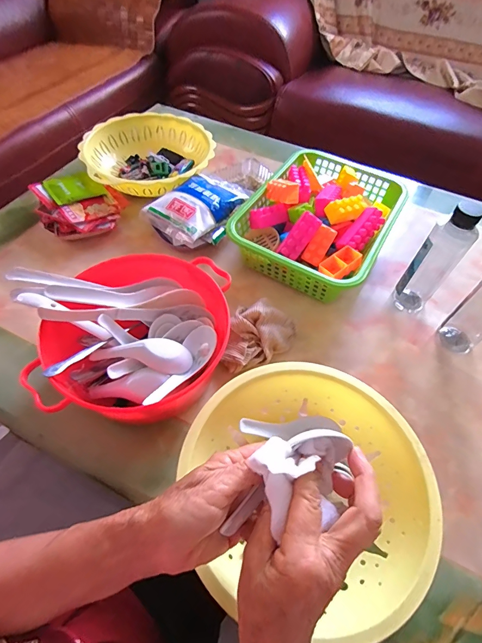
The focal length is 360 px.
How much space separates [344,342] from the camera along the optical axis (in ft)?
1.749

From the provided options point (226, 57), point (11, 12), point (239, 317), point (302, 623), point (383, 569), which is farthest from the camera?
point (11, 12)

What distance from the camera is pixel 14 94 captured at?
1.071m

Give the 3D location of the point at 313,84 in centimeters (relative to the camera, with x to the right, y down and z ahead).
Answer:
(24.8, -81.9, 123.2)

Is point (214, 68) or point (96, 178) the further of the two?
point (214, 68)

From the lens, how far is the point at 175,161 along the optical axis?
741mm

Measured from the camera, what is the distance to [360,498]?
0.241 metres

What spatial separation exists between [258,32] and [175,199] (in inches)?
37.22

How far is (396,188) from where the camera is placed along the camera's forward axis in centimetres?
64.3

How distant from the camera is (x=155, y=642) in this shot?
1.293 ft

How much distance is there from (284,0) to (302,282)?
148.7cm

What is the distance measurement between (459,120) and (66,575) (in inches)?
54.31

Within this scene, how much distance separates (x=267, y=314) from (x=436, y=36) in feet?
4.683

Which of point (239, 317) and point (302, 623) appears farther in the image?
point (239, 317)

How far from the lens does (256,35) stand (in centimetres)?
117.2

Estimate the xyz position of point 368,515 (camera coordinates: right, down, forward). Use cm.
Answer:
(8.3, 12.6, 23.2)

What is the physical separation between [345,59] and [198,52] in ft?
1.760

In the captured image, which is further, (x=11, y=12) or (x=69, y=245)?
(x=11, y=12)

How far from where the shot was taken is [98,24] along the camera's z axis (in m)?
1.357

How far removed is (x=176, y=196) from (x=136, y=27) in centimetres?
113.0

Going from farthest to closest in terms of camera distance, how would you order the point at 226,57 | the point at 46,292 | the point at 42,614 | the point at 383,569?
the point at 226,57, the point at 46,292, the point at 383,569, the point at 42,614

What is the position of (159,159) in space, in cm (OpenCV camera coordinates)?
(-16.1, -32.0, 70.7)

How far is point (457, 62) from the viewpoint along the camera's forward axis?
1.266m
